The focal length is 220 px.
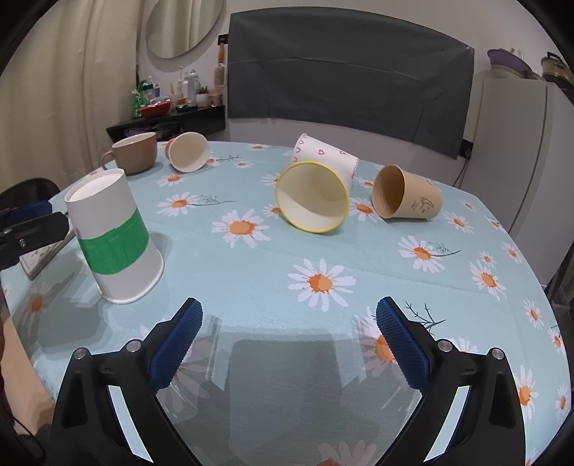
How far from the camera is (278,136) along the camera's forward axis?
0.992m

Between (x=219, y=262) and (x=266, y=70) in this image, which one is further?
(x=266, y=70)

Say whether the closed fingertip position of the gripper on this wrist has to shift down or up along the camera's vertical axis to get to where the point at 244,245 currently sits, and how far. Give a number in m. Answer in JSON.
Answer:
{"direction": "up", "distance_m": 0.030}

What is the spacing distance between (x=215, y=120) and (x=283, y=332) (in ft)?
3.553

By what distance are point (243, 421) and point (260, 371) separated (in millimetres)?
35

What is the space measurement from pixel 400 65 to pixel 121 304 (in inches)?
43.85

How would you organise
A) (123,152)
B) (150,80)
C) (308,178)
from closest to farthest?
(308,178) → (123,152) → (150,80)

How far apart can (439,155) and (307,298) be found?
1.045 m

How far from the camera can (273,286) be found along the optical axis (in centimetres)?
17.2

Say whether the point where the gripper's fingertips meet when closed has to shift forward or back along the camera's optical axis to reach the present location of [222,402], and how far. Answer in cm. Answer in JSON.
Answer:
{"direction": "back", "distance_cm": 3.1}

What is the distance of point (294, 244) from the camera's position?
0.216m

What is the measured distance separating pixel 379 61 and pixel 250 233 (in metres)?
0.954

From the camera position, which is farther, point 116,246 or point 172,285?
point 172,285

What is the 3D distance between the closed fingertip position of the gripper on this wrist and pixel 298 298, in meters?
0.037

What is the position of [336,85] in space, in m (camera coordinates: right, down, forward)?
(0.215, -0.662, 0.766)

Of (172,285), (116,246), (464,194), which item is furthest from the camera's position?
(464,194)

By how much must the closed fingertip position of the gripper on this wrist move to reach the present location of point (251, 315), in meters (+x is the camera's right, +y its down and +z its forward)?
(-0.026, 0.018, 0.020)

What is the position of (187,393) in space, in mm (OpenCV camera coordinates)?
(-59, 92, 98)

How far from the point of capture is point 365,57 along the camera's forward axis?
2.134 ft

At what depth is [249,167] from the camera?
1.238 feet

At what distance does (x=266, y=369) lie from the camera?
118 mm

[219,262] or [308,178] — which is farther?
[308,178]

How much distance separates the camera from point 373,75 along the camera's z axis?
2.272ft

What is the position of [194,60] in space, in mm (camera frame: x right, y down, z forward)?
(-491, -952, 815)

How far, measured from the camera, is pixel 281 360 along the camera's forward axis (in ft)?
0.406

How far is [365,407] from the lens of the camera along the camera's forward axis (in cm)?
9.8

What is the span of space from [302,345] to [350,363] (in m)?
0.035
